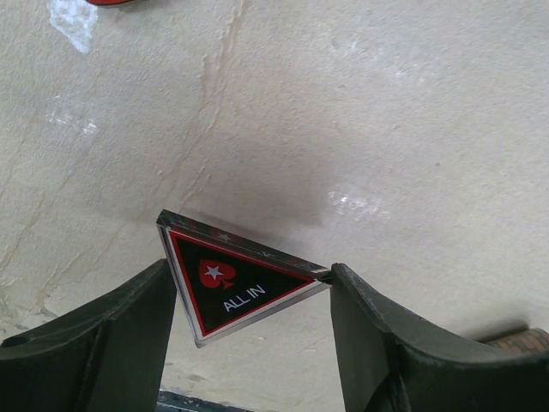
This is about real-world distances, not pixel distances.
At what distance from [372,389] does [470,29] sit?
0.126 meters

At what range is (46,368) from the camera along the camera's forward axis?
60 mm

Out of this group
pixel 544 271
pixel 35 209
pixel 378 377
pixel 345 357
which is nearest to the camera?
pixel 378 377

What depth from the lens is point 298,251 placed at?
6.95 inches

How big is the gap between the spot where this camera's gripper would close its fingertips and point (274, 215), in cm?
2.9

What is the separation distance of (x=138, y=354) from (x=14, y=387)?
0.051 meters

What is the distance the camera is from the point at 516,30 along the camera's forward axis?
135 mm

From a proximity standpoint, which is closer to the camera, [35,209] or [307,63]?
[307,63]

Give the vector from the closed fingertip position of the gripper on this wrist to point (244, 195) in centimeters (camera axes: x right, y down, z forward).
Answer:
(-0.5, -3.0, 1.3)

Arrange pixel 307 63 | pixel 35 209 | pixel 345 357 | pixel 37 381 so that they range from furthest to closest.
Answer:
pixel 35 209
pixel 307 63
pixel 345 357
pixel 37 381

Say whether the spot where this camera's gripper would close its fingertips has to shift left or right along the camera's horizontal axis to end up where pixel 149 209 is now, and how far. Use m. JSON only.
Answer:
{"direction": "left", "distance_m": 0.047}

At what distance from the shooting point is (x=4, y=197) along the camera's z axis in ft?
0.516

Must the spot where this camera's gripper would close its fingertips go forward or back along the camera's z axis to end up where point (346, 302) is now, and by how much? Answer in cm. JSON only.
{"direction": "back", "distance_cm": 3.3}

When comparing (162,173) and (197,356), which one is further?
(197,356)

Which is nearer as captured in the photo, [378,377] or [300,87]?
[378,377]

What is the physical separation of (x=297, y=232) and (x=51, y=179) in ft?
0.355

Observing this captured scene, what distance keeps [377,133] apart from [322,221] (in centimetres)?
4.5

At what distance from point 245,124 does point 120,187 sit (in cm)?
6.0

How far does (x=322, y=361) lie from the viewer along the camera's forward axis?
0.700ft

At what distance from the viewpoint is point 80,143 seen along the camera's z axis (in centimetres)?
14.7

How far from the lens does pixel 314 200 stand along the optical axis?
0.537ft

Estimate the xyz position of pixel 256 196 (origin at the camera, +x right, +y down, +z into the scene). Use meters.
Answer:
(-0.008, -0.004, 0.162)

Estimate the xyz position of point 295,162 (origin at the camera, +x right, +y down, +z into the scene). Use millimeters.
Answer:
(9, -18, 155)

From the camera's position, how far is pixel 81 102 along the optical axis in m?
0.140

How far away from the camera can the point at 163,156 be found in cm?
15.1

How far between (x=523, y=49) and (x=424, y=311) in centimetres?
13.0

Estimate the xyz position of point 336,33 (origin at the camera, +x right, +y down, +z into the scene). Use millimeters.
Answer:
(22, -62, 133)
